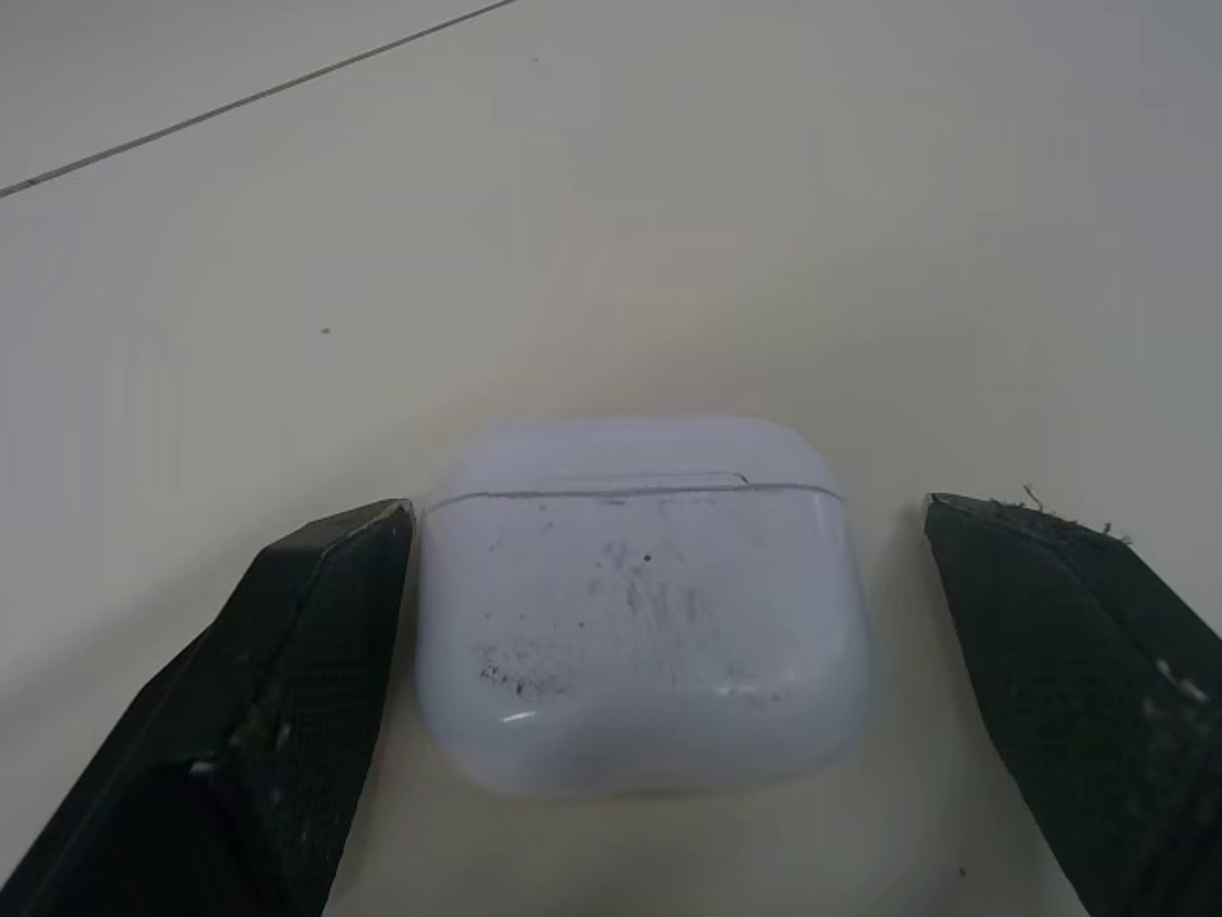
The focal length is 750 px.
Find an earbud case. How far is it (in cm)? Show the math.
Location: (642, 610)
Edge pixels: (419, 616), (860, 595)
Span in the image = √((860 − 419)² + (616 − 595)²) = 441 px
Real span ≈ 4.9 cm
Depth = focal length × real span ÷ span in the image = 750 × 4.9 ÷ 441 = 8.3 cm
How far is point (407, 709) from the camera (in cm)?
8.3
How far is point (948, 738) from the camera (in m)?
0.085
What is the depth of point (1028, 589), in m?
0.075
